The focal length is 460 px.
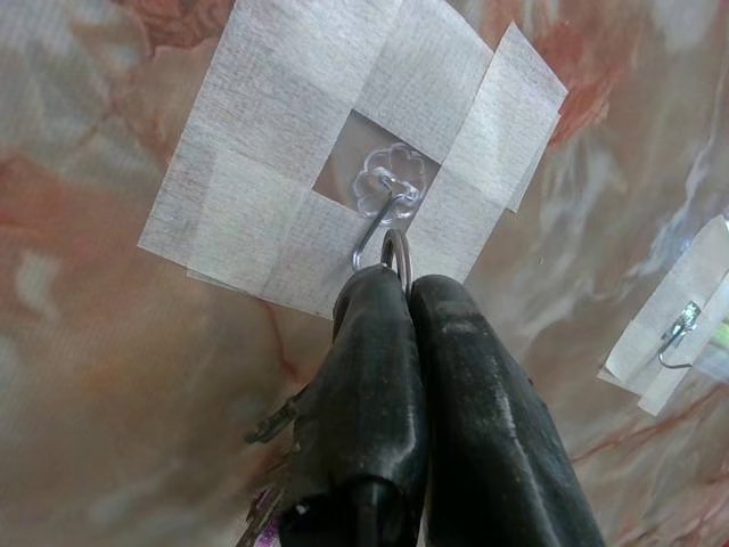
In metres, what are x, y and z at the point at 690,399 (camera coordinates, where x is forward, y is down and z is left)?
(0.283, 0.081, -0.206)

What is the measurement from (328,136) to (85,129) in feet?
0.17

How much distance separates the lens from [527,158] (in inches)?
5.60

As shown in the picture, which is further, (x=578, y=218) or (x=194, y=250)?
(x=578, y=218)

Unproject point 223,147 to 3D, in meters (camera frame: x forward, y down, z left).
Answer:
(0.101, -0.027, 0.030)

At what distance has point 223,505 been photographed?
0.465ft

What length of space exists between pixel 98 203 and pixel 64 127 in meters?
0.01

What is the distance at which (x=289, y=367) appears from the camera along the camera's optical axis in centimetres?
13.3

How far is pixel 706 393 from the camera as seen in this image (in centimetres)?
29.2

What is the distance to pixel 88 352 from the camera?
103 millimetres

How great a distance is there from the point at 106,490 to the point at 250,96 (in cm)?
10.6

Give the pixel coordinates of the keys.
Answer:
[271, 425]

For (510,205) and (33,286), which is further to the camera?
(510,205)

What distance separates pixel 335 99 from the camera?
0.11 m

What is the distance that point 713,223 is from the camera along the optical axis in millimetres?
217

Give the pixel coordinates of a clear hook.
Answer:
(387, 205)

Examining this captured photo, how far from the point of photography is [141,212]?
0.10 metres

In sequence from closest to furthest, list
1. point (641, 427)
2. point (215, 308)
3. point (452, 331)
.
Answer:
1. point (452, 331)
2. point (215, 308)
3. point (641, 427)

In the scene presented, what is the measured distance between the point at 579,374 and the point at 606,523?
6.15 inches
